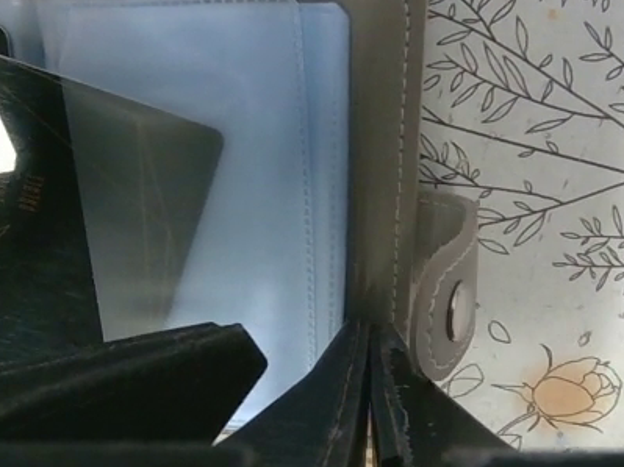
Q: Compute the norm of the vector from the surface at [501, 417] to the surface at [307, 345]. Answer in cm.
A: 4.8
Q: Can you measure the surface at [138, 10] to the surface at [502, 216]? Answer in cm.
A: 8.5
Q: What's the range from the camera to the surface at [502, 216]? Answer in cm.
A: 14.0
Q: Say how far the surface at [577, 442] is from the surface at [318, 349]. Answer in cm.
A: 6.3
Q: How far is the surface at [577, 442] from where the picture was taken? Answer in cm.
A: 14.7
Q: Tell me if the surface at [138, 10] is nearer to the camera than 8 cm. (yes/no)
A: no
